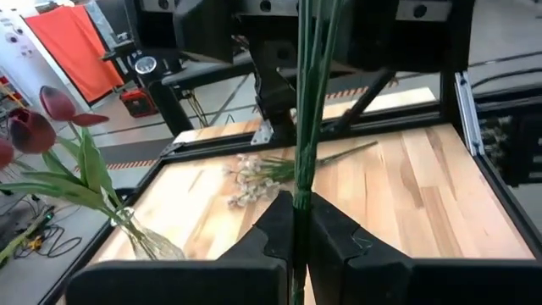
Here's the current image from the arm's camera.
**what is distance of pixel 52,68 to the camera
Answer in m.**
Approximately 4.55 metres

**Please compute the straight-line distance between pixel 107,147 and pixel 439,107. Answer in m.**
Approximately 3.76 metres

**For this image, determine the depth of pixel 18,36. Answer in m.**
Approximately 4.24 metres

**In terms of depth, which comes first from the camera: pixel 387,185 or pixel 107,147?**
Pixel 387,185

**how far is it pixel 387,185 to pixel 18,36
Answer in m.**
Approximately 5.92 metres

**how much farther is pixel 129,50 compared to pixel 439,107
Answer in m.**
Approximately 3.00 metres

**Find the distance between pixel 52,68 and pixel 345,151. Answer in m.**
Approximately 5.73 metres

